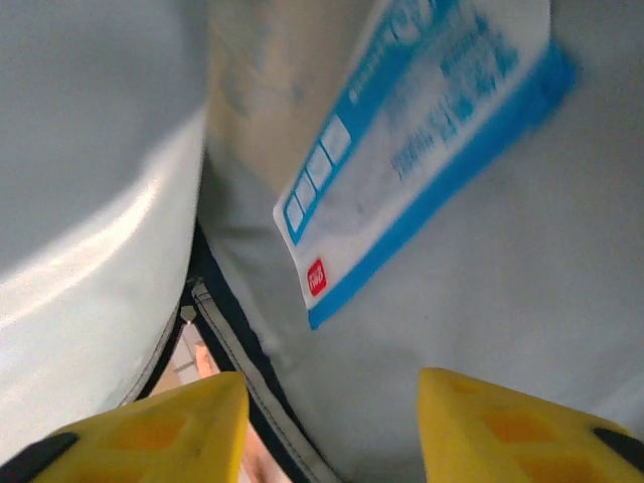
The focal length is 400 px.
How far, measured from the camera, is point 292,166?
226 millimetres

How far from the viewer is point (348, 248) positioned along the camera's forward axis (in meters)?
0.200

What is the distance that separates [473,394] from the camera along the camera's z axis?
7.5 cm

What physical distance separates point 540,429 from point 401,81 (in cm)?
12.7

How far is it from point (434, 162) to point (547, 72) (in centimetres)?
4.6

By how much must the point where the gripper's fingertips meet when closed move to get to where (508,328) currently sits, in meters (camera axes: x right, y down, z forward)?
(0.067, -0.004, 0.052)

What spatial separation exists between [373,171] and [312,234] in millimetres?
61

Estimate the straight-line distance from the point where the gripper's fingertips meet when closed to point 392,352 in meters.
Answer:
0.109

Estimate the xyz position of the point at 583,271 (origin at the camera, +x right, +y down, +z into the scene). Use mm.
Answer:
(81, 8, 122)

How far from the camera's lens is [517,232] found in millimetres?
135

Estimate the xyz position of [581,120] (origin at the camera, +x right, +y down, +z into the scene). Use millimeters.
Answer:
(74, -36, 112)

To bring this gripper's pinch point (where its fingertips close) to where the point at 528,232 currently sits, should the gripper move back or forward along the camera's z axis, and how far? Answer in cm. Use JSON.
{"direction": "forward", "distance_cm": 3.9}

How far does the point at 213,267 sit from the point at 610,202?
0.792 ft

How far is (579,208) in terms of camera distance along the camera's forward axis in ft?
0.390

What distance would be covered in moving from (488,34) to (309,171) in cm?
11.0

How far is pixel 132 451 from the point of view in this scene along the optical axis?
0.061 metres

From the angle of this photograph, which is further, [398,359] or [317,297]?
[317,297]

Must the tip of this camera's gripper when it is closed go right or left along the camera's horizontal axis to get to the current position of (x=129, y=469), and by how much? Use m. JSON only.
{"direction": "left", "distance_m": 0.030}

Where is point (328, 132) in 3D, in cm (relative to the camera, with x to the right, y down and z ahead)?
(0.3, -5.5, 19.3)

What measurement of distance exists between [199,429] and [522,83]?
0.126 meters

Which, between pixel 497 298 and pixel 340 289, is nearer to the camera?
pixel 497 298

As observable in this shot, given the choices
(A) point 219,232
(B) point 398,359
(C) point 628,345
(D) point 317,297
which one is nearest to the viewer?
(C) point 628,345

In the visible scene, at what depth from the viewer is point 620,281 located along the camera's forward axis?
0.116 meters

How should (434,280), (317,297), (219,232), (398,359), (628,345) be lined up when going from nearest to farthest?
(628,345)
(434,280)
(398,359)
(317,297)
(219,232)

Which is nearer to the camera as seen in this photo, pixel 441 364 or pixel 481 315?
pixel 481 315

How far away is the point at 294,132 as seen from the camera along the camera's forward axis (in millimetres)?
219

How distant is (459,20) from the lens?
5.09 inches
